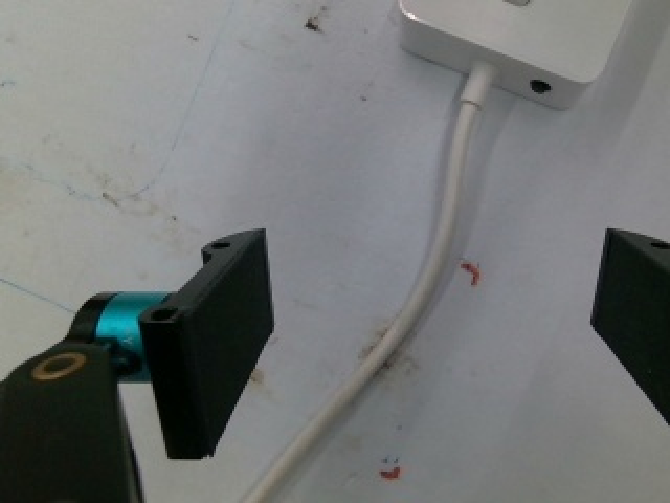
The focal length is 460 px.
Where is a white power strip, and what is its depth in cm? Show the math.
Location: (545, 38)
Opposite edges: (419, 54), (608, 54)
Size in the image = 608 - 419 = 189 px
True size ≈ 7.7 cm
Distance = focal length × true size / size in the image = 460 × 7.7 / 189 = 18.7 cm
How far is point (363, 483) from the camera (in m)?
0.202
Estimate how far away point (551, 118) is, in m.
0.203
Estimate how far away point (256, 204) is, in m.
0.210
